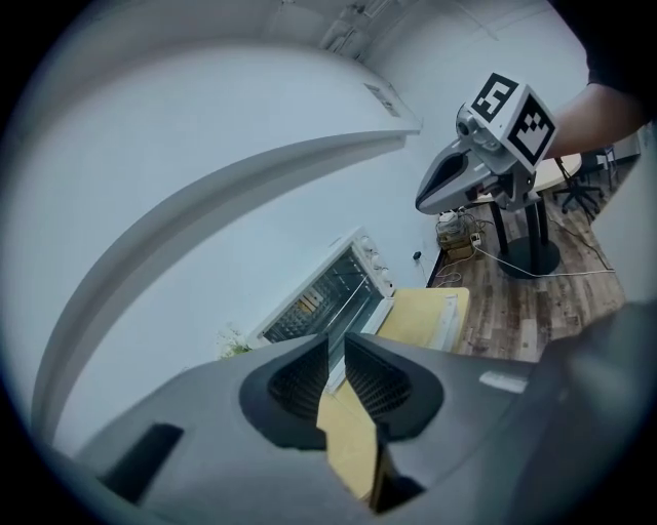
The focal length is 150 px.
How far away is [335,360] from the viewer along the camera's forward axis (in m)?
0.40

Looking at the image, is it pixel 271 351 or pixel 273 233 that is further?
pixel 273 233

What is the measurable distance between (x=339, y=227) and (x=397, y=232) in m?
0.57

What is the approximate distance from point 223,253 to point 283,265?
10.56 inches

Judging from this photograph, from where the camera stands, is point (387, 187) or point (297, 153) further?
point (387, 187)

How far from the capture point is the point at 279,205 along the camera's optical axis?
2.362 ft

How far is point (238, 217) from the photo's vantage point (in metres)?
0.61

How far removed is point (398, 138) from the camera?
1548 mm

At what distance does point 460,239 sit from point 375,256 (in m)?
1.49

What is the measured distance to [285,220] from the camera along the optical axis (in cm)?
72.7

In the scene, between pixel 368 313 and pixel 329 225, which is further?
pixel 329 225

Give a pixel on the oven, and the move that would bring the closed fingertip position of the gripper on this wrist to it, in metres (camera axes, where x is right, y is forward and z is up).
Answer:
(329,292), offset (-0.025, 0.539, -0.086)

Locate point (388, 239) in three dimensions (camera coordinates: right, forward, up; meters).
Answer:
(0.412, 1.111, 0.155)

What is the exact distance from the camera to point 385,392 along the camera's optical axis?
0.07 m

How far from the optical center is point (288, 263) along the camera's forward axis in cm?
71.1

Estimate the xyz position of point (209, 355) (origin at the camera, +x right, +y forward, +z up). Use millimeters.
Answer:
(-505, 477, -392)

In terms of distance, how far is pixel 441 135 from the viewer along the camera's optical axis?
170.0cm

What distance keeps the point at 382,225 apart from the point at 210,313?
1136mm
